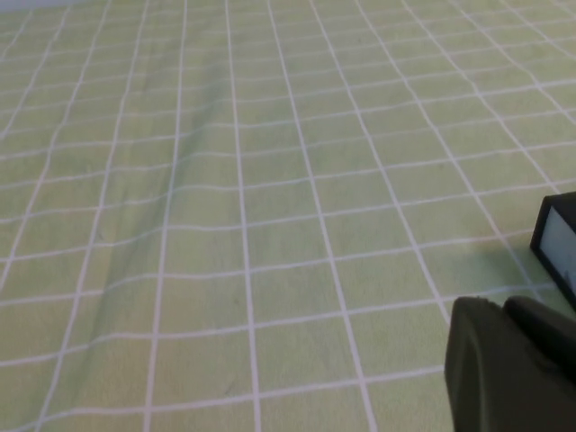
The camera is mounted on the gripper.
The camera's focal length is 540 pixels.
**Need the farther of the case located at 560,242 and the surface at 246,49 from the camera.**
The surface at 246,49.

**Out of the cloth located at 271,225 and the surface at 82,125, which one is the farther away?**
The surface at 82,125.

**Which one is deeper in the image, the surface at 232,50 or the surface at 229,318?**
The surface at 232,50.

